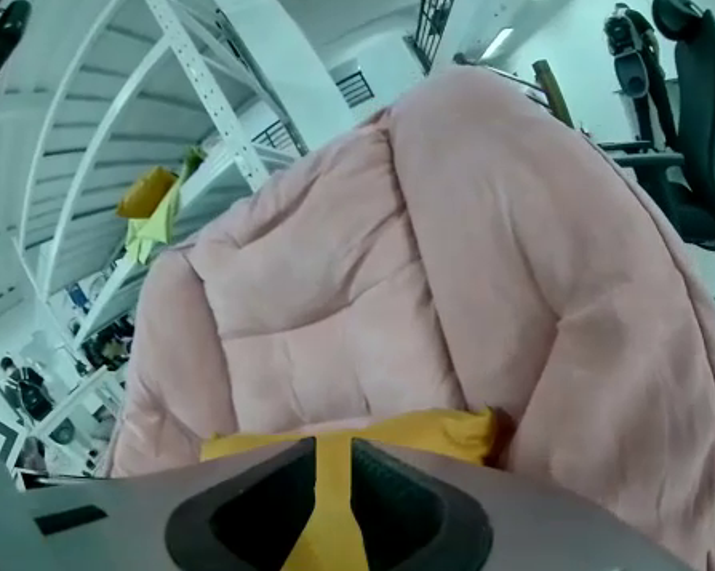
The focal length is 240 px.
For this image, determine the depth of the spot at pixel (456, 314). Approx. 20.9 cm.
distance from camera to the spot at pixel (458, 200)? Approx. 19.4 cm.
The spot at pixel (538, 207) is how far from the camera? Approx. 13.0 cm.
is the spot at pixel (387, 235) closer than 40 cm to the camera Yes.
